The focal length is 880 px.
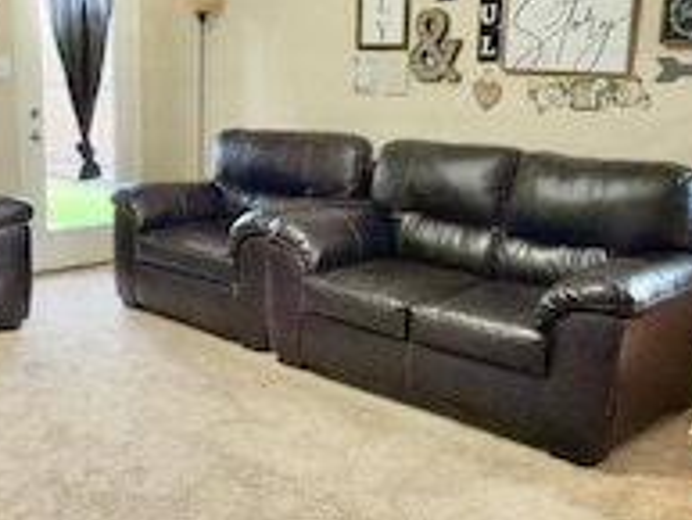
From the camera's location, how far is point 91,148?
5669mm

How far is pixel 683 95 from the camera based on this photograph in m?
3.74

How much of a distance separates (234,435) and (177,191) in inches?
77.7

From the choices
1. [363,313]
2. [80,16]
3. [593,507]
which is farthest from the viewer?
[80,16]

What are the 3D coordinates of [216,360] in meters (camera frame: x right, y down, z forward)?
(-0.62, 0.45, 3.97)

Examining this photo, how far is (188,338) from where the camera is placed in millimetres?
4258

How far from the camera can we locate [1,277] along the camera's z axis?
4.13 m

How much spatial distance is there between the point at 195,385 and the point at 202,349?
0.49 meters

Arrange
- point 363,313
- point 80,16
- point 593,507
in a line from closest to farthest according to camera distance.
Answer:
point 593,507 < point 363,313 < point 80,16

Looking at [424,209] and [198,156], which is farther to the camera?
[198,156]

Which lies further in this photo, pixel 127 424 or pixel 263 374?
pixel 263 374

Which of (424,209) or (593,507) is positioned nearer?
(593,507)

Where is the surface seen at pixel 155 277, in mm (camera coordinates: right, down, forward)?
(-1034, 90, 4542)

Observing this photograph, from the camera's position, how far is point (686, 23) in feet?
12.0

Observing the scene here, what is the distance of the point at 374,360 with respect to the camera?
3592mm

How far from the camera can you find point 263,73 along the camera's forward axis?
534 centimetres

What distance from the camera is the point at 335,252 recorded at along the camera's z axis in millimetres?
3899

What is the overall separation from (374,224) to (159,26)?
2.55 meters

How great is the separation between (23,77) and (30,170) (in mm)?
580

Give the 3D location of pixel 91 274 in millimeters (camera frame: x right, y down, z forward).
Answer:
(-1676, 88, 5501)

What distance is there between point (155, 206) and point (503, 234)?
184 cm

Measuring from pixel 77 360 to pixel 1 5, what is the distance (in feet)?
7.91

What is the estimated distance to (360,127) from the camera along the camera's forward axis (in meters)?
4.89
